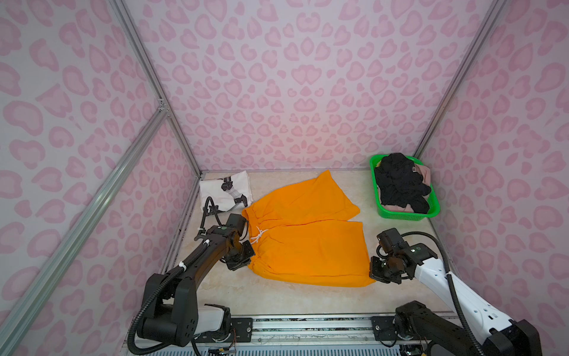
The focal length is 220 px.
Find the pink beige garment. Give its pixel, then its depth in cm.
(425, 172), 105.5 cm
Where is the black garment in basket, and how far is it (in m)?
(400, 185), 1.020 m
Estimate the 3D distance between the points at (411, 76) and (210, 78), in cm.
80.9
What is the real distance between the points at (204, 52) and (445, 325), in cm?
113.9
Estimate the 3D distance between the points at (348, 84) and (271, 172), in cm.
58.0
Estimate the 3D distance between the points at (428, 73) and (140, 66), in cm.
110.0
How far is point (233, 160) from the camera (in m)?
1.216
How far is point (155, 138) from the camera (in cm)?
93.4
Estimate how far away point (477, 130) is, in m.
0.823
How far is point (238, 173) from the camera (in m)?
1.166
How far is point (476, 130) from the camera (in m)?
0.828
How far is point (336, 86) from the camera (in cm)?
92.5
